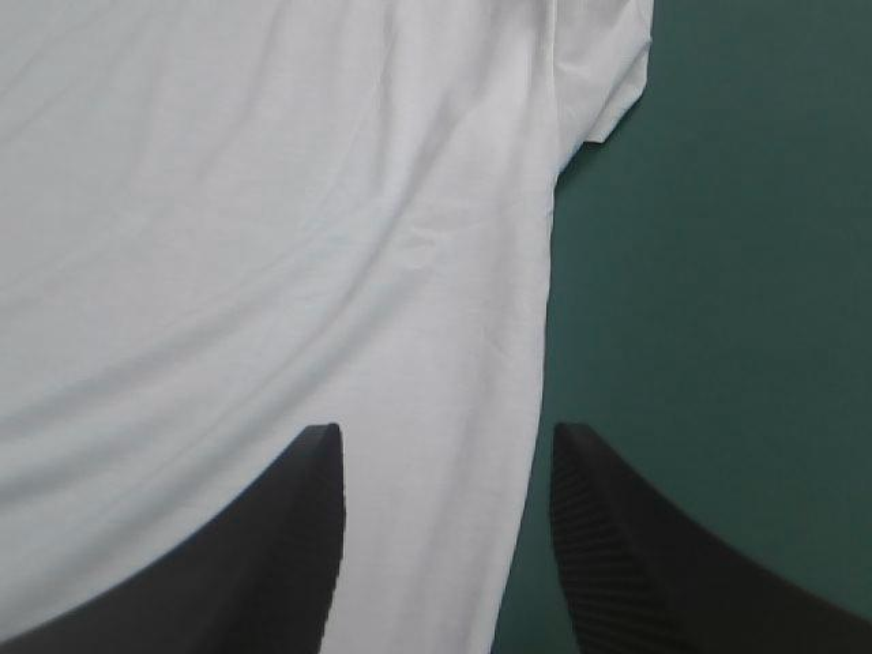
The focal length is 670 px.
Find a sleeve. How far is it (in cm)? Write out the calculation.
Position in the image: (601, 34)
Opposite edges: (555, 80), (646, 80)
Size in the image = 646 - 555 = 91 px
Real size: about 5.3 cm
Depth = focal length * real size / size in the image = 670 * 5.3 / 91 = 39.0 cm
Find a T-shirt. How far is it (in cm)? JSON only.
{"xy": [277, 205], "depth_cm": 37.3}
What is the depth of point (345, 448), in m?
0.30
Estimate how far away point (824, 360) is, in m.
0.30
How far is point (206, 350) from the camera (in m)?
0.33
